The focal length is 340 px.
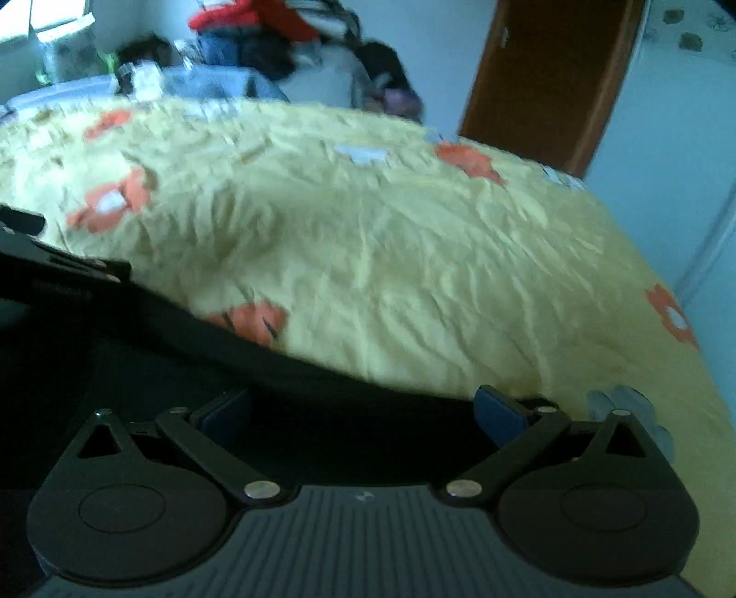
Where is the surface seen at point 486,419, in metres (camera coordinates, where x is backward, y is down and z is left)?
(-0.113, 0.040, -0.044)

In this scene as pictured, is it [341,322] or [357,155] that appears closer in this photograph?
[341,322]

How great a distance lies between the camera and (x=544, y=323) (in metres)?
0.22

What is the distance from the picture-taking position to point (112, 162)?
0.30m

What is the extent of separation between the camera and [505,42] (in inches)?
59.82

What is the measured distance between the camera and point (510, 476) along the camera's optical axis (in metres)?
0.06

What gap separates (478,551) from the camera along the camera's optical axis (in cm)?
4.1

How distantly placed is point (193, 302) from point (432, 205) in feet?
0.75

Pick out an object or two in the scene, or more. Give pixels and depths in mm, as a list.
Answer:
- black pants [137, 368]: 131 mm

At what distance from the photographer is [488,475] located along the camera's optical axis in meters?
0.06

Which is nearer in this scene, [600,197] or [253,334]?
[253,334]

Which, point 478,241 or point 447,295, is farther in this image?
point 478,241

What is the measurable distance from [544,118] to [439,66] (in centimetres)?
77.5

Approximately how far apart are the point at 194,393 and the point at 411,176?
0.31 meters

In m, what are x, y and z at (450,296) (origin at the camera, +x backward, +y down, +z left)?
(-0.227, -0.008, -0.058)

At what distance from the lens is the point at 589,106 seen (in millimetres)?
1653

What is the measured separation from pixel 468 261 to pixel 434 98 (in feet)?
7.14

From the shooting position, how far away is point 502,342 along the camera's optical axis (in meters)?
0.20
